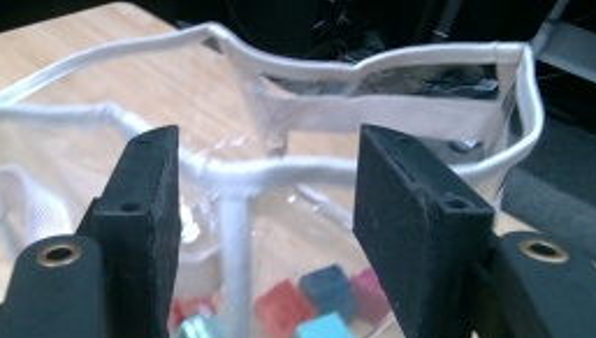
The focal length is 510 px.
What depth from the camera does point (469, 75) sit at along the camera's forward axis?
304mm

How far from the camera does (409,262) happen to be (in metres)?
0.08

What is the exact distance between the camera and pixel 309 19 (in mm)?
1688

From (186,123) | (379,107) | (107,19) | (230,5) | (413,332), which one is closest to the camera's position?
(413,332)

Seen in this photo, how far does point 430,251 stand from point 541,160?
1.90 m

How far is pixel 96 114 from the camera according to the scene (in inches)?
8.25

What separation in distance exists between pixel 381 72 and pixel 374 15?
193.9cm

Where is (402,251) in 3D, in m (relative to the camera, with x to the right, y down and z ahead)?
(0.016, 0.013, 0.082)

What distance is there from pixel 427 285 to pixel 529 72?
0.708 ft

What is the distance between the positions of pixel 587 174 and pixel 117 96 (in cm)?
172.5

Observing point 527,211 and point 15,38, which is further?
point 527,211

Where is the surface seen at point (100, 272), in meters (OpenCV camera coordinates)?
(-0.026, 0.014, 0.064)

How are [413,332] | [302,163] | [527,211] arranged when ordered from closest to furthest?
[413,332], [302,163], [527,211]

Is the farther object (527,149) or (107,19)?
(107,19)

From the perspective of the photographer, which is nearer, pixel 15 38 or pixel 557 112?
pixel 15 38

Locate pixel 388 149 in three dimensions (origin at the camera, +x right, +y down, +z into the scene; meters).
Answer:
(0.015, -0.004, 0.089)

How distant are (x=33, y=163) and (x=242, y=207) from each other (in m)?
0.15

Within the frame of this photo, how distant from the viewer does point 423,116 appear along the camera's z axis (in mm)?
327

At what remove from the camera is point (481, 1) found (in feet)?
6.41

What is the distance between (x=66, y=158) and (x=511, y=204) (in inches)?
60.37

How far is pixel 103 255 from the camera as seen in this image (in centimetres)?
7.0

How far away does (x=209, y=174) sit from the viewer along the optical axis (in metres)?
0.16

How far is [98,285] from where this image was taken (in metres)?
0.06
